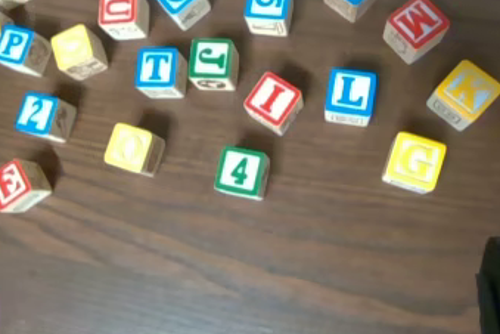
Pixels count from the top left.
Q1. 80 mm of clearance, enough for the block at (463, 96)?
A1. Yes.

